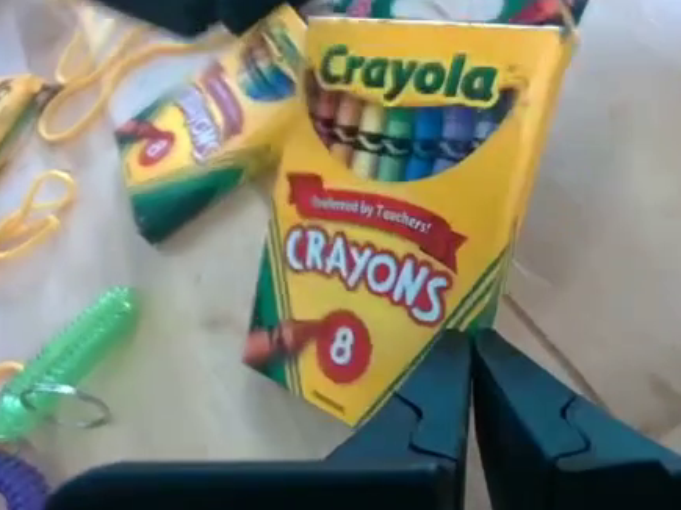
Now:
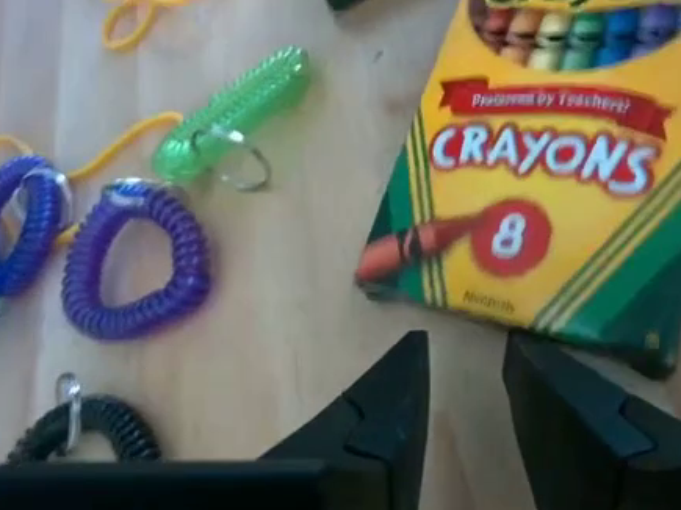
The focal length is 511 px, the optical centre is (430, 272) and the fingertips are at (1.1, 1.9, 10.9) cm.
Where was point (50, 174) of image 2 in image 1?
out of view
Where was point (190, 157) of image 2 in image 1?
[22, 413]
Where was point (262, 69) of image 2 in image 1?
[92, 311]
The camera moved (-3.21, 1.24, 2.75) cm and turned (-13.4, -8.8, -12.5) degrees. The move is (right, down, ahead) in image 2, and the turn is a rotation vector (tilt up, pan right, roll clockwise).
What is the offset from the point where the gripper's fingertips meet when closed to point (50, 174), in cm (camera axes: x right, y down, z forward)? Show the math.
Same point in image 1: out of view, so can't triangulate
Depth: about 18.6 cm
Right of the camera: about -14.0 cm
Down from the camera: about -3.6 cm
From the fingertips = (right, down, depth) - fingertips = (-14.0, -3.6, 18.6) - (1.1, 1.9, 10.9) = (-15.1, -5.5, 7.7) cm
Would the fingertips close on that exact spot? no
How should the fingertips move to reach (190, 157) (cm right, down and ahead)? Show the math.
Same point in image 1: (22, 413)
Lens distortion: small
With the camera's turn undone = (22, 413) rotated by (13.4, 8.8, 12.5) degrees = (136, 211)
Shift in x = 136 - 190 = -54 px
Pixels from centre = 136 - 430 = -294 px
Depth = (focal length * move right - pixels from centre * move ahead) / shift = (511 * (-3.21) - (-294) * 2.75) / (-54) = (-1640.31 - (-808.5)) / (-54) = -831.81 / (-54) = 15.4 cm
Right of the camera = (x - centre x) * depth / focal length = (190 - 430) * 15.4 / 511 = -7.2 cm
Down from the camera = (y - centre y) * depth / focal length = (157 - 272) * 15.4 / 511 = -3.5 cm
From the fingertips = (right, down, depth) - fingertips = (-7.2, -3.5, 15.4) - (1.1, 1.9, 10.9) = (-8.3, -5.4, 4.5) cm
Would the fingertips close on that exact spot? no
